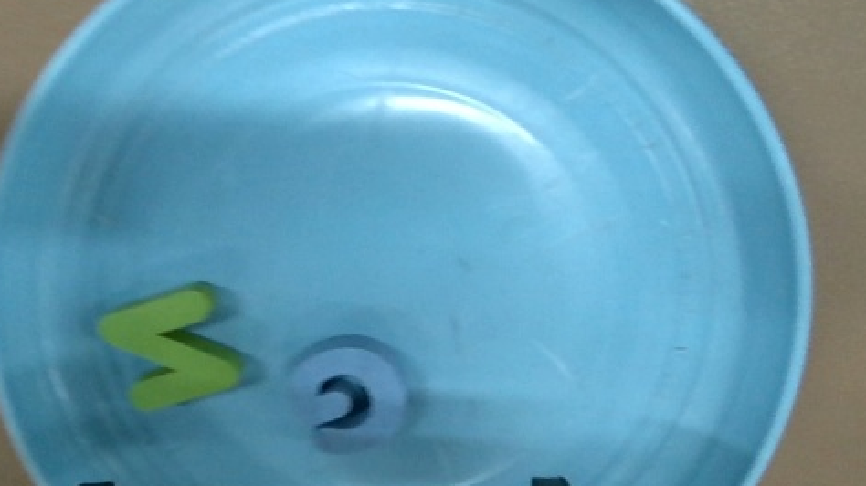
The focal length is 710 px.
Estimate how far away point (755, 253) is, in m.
0.167
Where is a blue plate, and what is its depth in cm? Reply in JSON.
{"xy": [430, 130], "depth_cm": 17.8}
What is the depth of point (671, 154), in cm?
17.2
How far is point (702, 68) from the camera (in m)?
0.154
